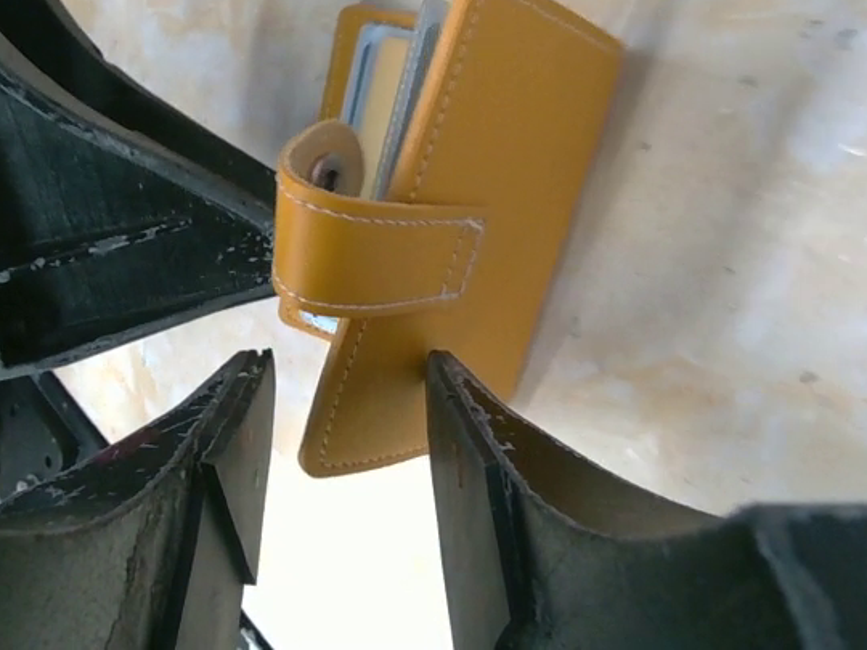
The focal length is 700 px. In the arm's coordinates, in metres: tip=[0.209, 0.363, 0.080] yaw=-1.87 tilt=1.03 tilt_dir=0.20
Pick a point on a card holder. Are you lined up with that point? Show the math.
Card holder: at (421, 265)
Spot straight below the gripper: (344, 365)
Error right in the image ≈ 0.021 m
Error up in the image ≈ 0.022 m
Image right, in the arm's axes = (cos(yaw), sin(yaw)) = (cos(-1.87), sin(-1.87)) = (-0.295, -0.956)
Image up, in the arm's axes = (-sin(yaw), cos(yaw)) = (0.956, -0.295)
Move = error right × image right + error up × image up = 0.021 × (-0.295, -0.956) + 0.022 × (0.956, -0.295) = (0.015, -0.027) m
Target = tip + move = (0.209, 0.363) + (0.015, -0.027) = (0.224, 0.336) m
Length of the move = √(0.015² + (-0.027)²) = 0.031 m
Lined up (within 0.02 m)? 0.031 ≥ 0.02, so no
